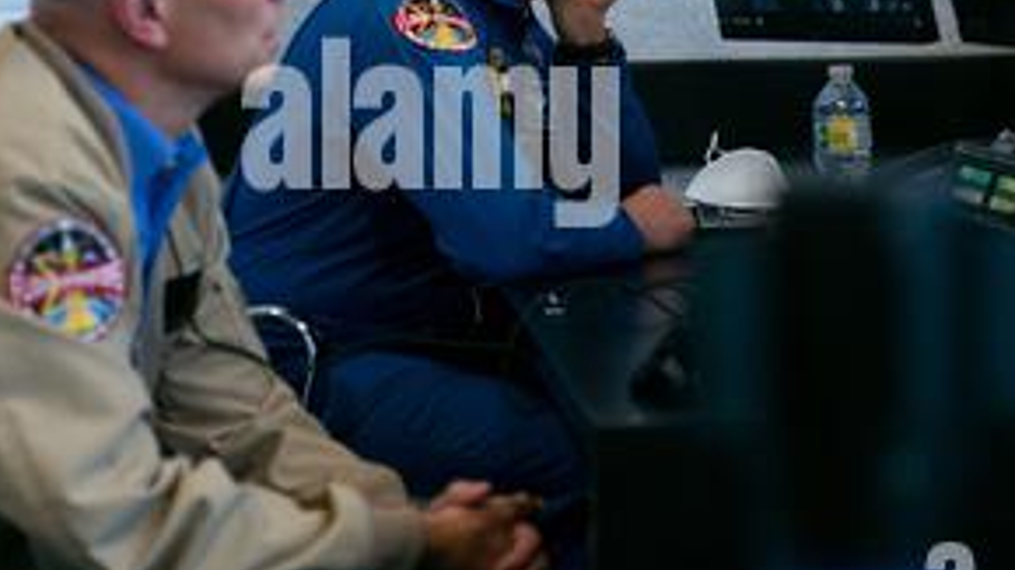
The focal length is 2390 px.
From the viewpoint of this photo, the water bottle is 10.2 feet away.
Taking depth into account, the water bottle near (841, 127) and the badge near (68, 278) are 5.1 feet apart.
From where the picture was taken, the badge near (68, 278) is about 6.0 feet away.
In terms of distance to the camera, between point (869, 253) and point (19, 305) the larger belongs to point (19, 305).
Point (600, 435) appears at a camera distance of 6.0 feet.
